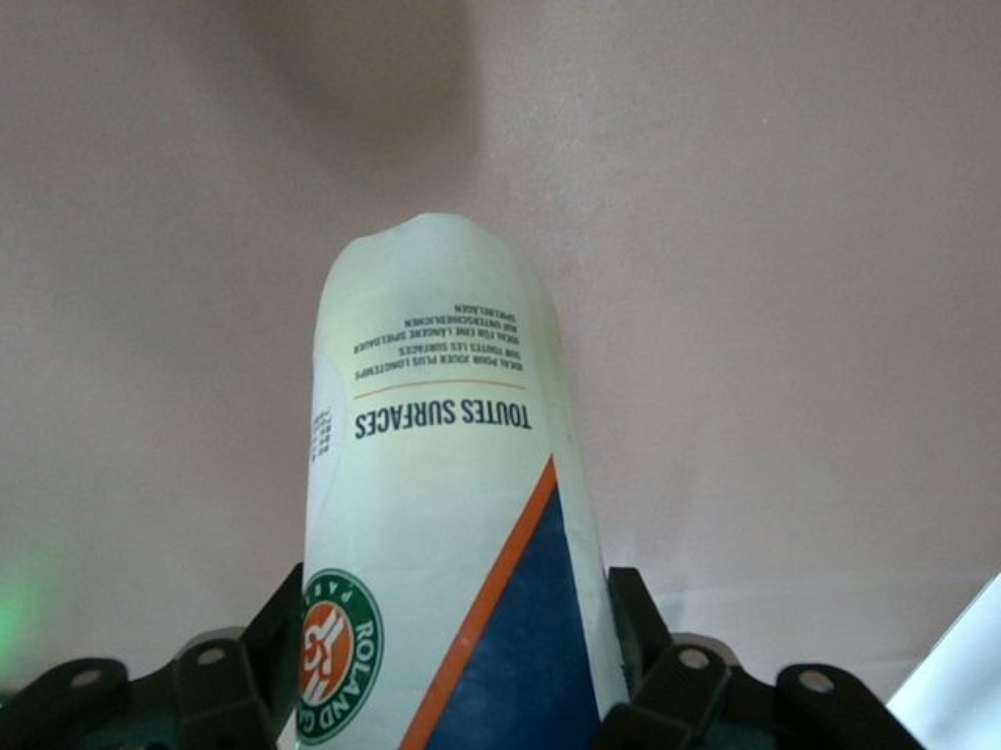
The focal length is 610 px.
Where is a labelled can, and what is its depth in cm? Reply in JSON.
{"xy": [460, 632], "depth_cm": 10.9}
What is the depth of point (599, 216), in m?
0.276
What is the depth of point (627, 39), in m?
0.225
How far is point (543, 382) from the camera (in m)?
0.142
